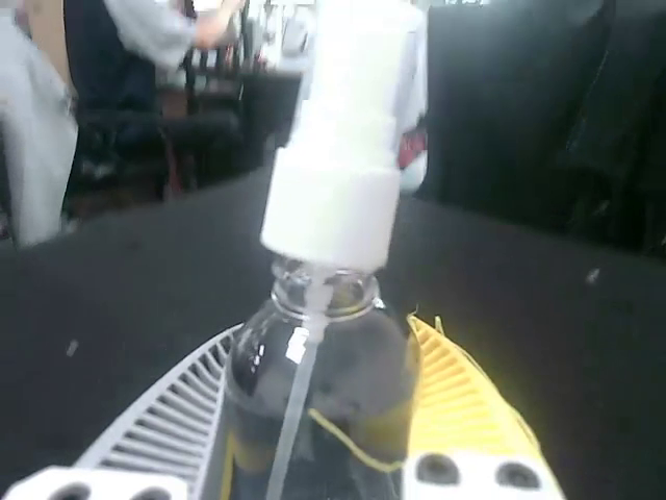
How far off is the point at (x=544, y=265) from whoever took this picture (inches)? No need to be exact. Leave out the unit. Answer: 15
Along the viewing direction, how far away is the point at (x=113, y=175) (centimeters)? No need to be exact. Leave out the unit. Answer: 131
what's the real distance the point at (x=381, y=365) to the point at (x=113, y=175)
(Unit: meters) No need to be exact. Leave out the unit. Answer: 1.36
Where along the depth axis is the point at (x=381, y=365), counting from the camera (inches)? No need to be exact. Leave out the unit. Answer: 4
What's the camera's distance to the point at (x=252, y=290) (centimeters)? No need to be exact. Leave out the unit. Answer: 33
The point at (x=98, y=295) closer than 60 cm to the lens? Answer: yes
